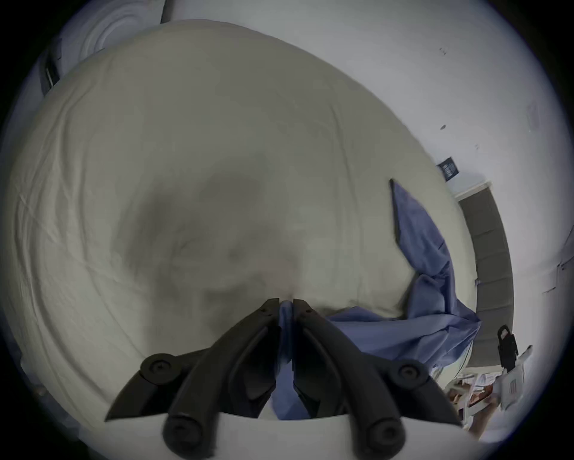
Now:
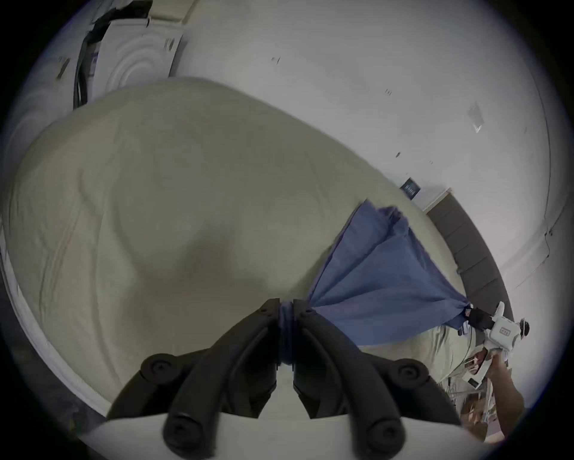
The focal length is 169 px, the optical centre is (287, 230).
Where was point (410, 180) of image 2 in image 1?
[450, 159]
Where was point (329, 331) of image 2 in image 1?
on the gripper
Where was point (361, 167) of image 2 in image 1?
[401, 137]
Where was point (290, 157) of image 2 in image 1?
[289, 119]
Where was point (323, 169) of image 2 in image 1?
[351, 139]
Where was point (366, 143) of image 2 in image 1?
[407, 106]
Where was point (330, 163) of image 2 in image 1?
[362, 128]
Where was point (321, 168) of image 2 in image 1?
[346, 139]
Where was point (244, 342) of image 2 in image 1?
on the gripper
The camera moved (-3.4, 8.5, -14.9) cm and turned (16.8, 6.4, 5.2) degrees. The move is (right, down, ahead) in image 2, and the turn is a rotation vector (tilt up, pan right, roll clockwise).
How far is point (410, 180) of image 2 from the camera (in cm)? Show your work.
In image 1: (450, 159)
Lens distortion: too large to triangulate
Estimated depth ≈ 104.6 cm
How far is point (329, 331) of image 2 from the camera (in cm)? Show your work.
In image 1: it moves with the camera, so can't triangulate
Estimated depth ≈ 7.0 cm
